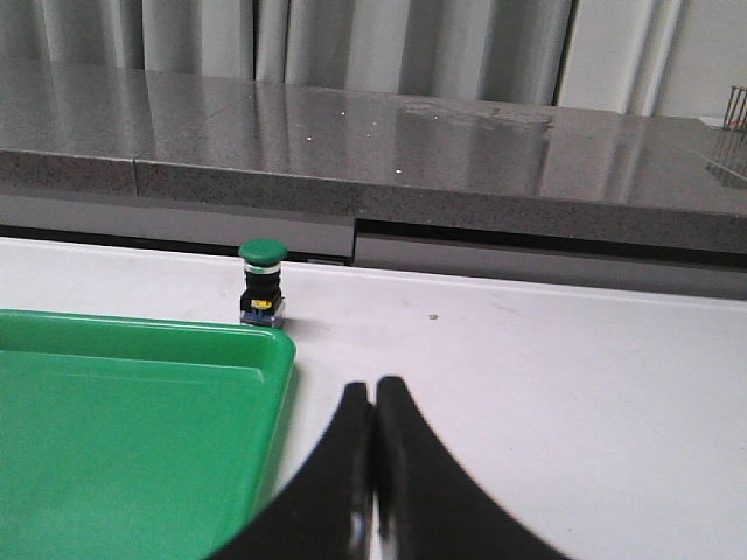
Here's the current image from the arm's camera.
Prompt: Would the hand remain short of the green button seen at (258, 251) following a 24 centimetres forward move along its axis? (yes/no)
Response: yes

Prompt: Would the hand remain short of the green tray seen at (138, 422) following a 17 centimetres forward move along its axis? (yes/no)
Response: yes

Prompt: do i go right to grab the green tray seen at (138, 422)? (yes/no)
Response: no

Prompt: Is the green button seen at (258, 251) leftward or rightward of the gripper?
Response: left

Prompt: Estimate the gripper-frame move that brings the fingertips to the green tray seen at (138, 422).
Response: 15.9 centimetres to the left; 16.3 centimetres down; 23.0 centimetres forward

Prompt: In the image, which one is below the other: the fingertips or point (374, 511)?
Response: point (374, 511)

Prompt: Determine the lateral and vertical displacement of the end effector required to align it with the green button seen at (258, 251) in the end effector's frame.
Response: 9.3 centimetres to the left; 8.0 centimetres down

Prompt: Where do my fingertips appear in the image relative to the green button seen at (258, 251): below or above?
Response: below

